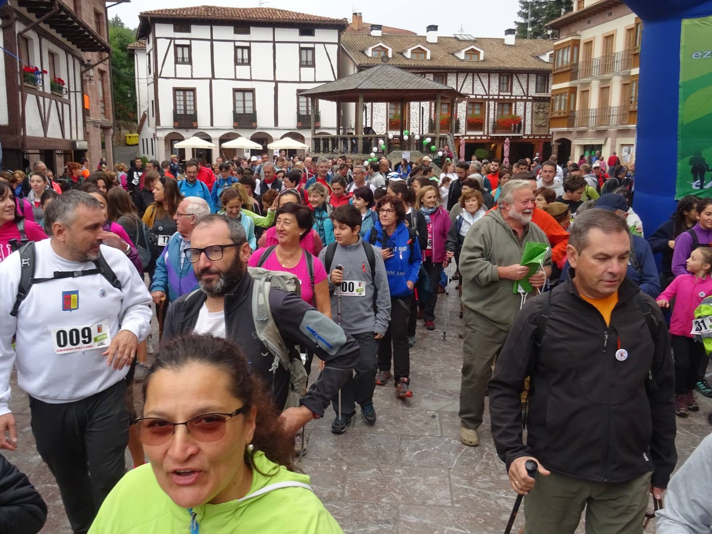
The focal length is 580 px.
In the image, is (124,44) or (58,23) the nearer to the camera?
(58,23)

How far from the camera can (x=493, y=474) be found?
4.14m

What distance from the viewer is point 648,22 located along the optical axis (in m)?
6.55

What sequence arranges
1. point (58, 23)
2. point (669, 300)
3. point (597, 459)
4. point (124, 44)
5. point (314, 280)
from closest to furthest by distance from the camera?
point (597, 459), point (314, 280), point (669, 300), point (58, 23), point (124, 44)

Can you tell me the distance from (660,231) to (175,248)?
4.80 meters

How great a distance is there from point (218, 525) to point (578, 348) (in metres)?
1.70

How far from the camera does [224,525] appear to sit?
4.29ft

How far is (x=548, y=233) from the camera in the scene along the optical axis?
203 inches

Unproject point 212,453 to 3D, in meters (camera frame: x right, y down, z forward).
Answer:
(-0.32, 0.41, 1.28)

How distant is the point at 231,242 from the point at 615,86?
111 ft

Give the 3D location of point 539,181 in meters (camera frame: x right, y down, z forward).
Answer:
(2.84, -1.33, 9.02)

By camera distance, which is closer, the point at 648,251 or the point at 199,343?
the point at 199,343

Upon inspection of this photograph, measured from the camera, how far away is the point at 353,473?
13.6 ft

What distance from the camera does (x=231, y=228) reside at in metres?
2.71

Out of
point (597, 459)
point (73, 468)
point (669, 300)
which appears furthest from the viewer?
point (669, 300)

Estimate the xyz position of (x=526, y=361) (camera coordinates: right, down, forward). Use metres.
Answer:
(0.74, 0.41, 2.54)

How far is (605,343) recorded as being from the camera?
8.00 ft

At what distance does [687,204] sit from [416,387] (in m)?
3.17

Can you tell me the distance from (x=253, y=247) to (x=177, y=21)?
118 feet

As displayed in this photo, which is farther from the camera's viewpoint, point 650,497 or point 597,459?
point 650,497

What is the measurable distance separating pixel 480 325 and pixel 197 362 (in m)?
3.37

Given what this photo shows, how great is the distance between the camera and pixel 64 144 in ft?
62.5

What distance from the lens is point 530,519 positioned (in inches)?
106
